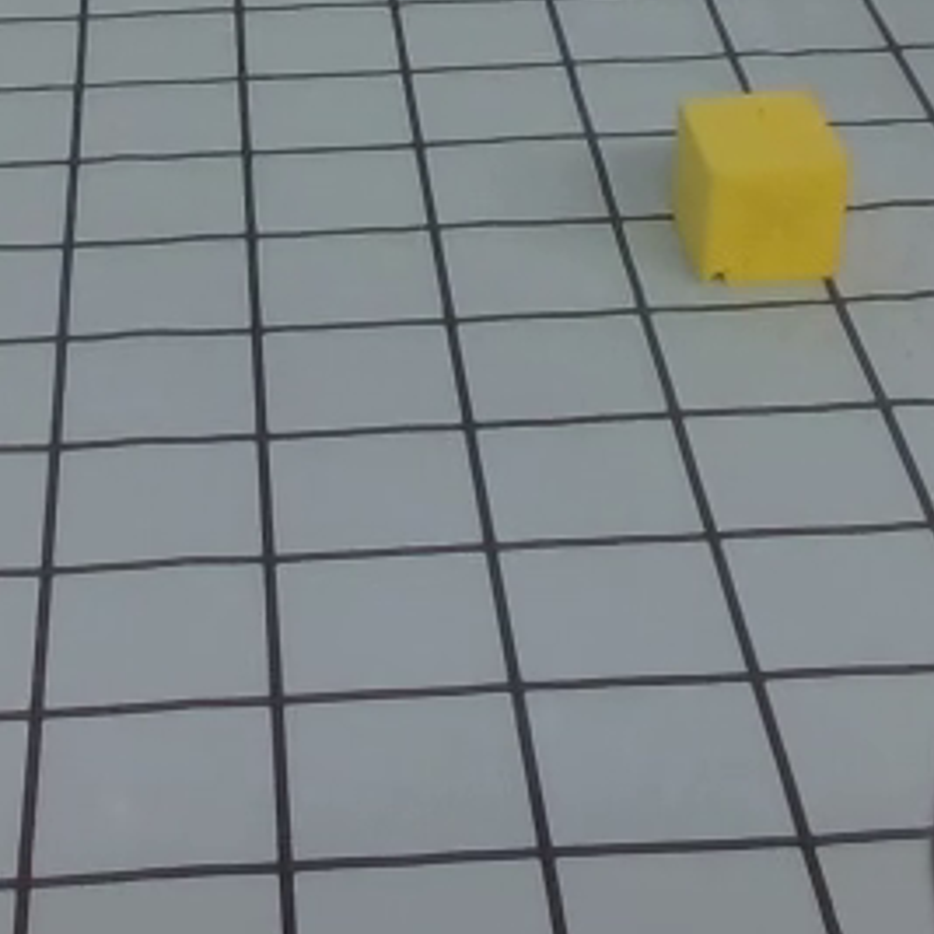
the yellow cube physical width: 4.1 cm
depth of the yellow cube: 49.2 cm
